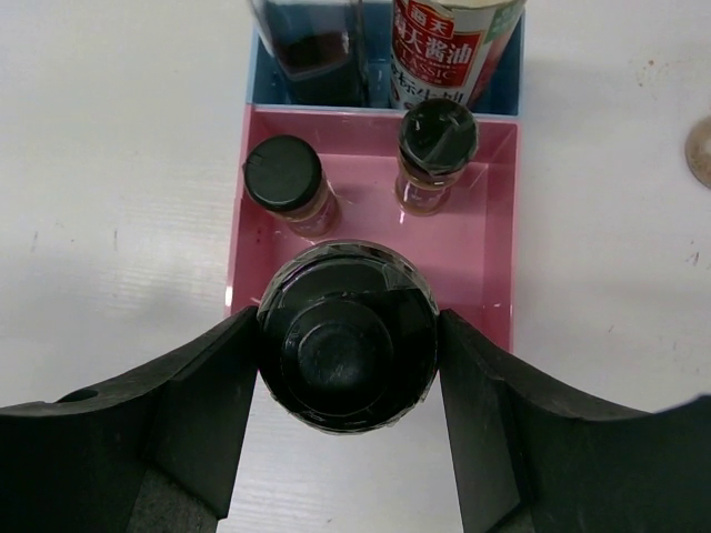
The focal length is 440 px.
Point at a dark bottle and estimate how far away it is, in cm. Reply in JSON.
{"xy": [347, 315], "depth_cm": 11.5}
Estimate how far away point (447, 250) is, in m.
0.32
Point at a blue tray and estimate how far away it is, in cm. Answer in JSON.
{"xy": [264, 88], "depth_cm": 27.6}
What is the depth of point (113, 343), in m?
0.33
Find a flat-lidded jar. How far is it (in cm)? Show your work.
Pixel: (284, 180)
Endpoints: (257, 202), (323, 175)
Size in pixels = √((323 - 257)² + (202 - 175)²) = 71 px
True size ≈ 3.6 cm
Distance = focal length × true size / size in pixels = 440 × 3.6 / 71 = 22.3 cm
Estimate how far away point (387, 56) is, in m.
0.33
